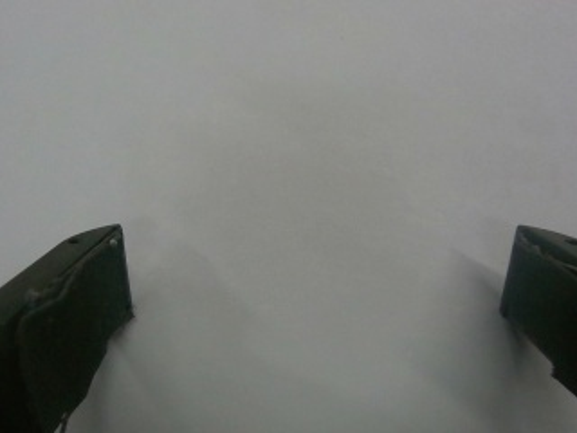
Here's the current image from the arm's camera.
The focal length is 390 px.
In camera coordinates, the spot at pixel 534,143 has a depth of 123 mm.
The camera's distance to the spot at pixel 372,394 comes out to 89 mm.
In the real scene, the spot at pixel 534,143 and the spot at pixel 345,199 are separated by 64 mm, point to point.
The distance separating the spot at pixel 442,85 and the spot at pixel 559,358 is roughly 94 mm.
